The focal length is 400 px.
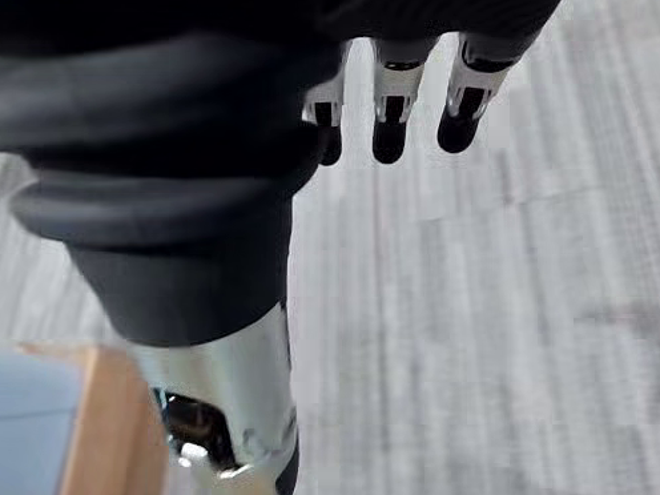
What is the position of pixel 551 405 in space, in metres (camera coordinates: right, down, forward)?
(0.279, 0.199, 0.516)

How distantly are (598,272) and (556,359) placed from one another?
126 mm

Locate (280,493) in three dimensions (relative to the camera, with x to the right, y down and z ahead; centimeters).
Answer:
(-1.1, 5.4, 9.0)

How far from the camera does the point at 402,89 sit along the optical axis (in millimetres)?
148

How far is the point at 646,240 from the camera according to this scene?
0.51m

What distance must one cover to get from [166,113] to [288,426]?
66 millimetres

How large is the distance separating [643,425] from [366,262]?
0.43 metres

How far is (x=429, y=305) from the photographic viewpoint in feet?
2.12

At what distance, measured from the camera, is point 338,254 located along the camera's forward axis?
0.77 meters

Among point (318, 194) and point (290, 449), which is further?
point (318, 194)

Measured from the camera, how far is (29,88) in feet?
0.15

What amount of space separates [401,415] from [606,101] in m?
0.55

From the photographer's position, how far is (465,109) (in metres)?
0.15

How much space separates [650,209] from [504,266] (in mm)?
186

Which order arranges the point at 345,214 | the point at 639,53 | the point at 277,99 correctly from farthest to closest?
the point at 345,214, the point at 639,53, the point at 277,99

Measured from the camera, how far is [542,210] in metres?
0.59

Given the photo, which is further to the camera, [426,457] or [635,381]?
[426,457]

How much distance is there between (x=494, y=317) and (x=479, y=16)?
1.870ft

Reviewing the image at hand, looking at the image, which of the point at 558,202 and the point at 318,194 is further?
the point at 318,194

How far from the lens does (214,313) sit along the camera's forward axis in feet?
0.21

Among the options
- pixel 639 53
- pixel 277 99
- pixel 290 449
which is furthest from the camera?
pixel 639 53

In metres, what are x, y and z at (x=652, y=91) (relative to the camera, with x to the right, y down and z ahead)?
(0.440, -0.214, 0.556)

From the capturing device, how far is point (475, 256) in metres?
0.63
